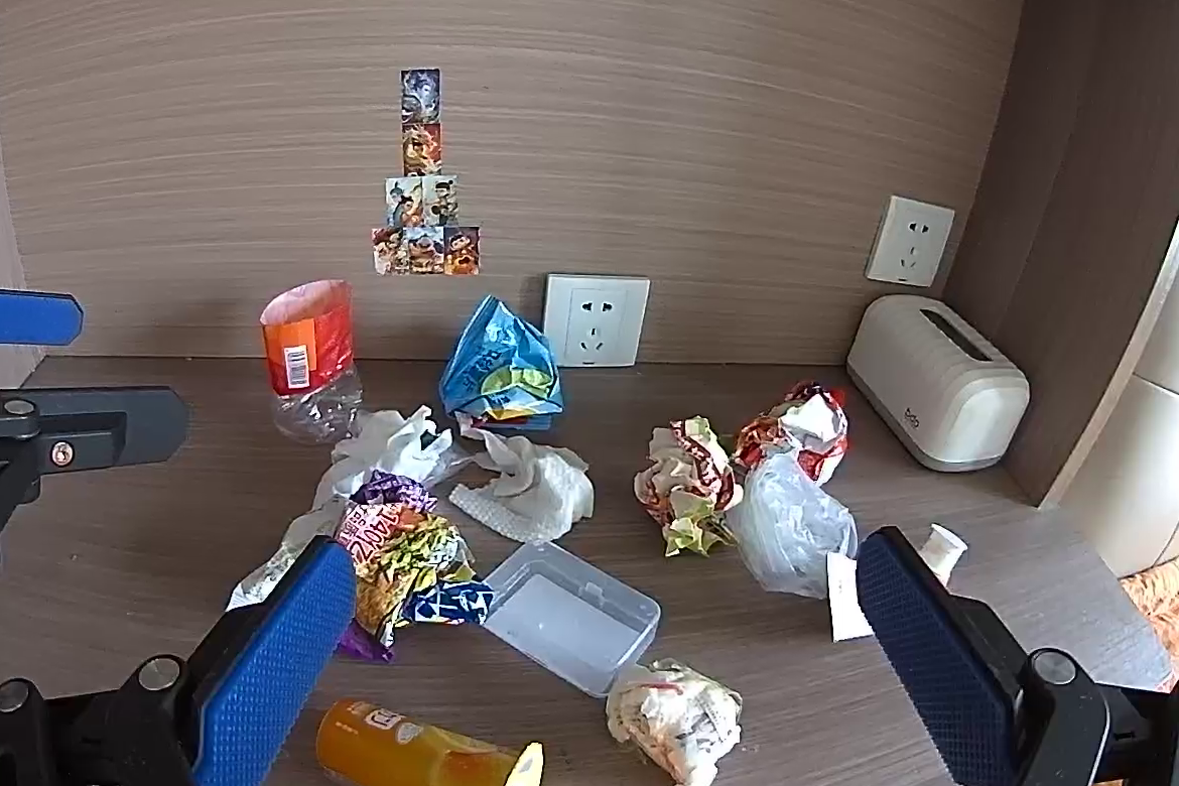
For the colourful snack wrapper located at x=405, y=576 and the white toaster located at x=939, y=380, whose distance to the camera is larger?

The white toaster.

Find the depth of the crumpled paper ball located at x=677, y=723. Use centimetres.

23.8 cm.

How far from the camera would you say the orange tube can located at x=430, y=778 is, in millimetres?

194 mm.

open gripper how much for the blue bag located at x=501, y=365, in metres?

0.089 m.

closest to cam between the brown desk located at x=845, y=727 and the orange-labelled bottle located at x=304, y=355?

The brown desk.

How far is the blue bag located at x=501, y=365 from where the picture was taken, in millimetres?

434 mm.

